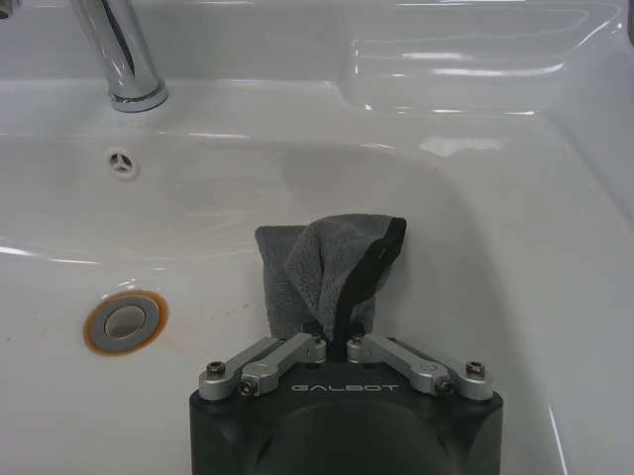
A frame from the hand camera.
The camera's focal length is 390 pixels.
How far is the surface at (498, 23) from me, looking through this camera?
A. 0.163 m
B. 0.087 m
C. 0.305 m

C. 0.305 m

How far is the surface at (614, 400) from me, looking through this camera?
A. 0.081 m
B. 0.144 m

B. 0.144 m

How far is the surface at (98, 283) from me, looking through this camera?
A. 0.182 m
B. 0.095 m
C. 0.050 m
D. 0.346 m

D. 0.346 m

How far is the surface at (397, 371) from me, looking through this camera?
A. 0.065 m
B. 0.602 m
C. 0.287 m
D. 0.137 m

D. 0.137 m

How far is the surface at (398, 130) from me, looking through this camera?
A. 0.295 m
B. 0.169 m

A. 0.295 m

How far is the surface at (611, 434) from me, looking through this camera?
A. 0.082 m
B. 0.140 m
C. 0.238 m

B. 0.140 m

